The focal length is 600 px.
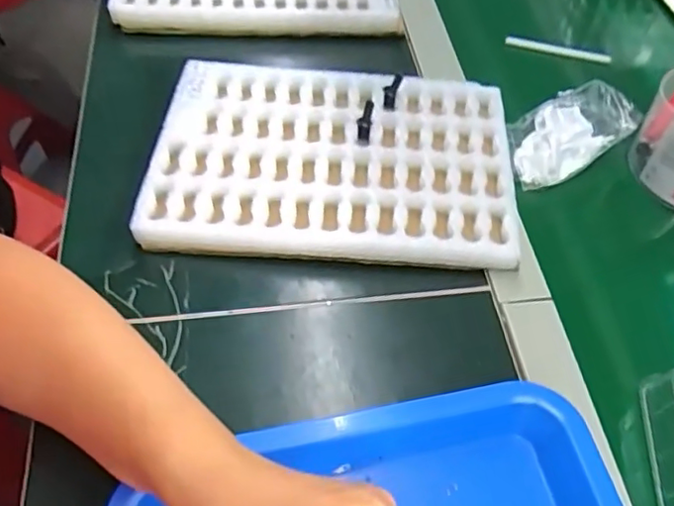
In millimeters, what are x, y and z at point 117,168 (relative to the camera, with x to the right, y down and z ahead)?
(-179, -67, 509)

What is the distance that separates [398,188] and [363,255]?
0.063m

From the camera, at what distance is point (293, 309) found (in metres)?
0.409

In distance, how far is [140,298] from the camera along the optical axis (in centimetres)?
41.3

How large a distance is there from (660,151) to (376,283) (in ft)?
0.836

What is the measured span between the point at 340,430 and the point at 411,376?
0.274 feet

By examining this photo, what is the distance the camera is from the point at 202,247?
16.85 inches

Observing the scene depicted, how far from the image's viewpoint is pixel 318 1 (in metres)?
0.604

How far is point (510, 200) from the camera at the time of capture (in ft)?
1.460

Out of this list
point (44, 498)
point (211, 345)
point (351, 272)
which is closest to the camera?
point (44, 498)

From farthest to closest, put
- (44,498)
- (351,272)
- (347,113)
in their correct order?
(347,113) → (351,272) → (44,498)

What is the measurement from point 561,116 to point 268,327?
12.15 inches

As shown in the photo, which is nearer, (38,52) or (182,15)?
(182,15)

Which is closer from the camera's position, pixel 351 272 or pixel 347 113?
pixel 351 272

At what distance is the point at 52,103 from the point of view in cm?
102.0

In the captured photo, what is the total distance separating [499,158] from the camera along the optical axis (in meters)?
0.473

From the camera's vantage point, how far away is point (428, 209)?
440 mm

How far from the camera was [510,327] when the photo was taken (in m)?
0.410

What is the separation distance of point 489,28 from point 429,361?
2.384 ft

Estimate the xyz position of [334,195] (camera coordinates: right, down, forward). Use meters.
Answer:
(-0.001, -0.041, 0.447)

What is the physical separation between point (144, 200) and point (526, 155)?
0.303 meters

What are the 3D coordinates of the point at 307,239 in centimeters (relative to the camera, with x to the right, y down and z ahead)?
(-1.9, -0.8, 42.3)
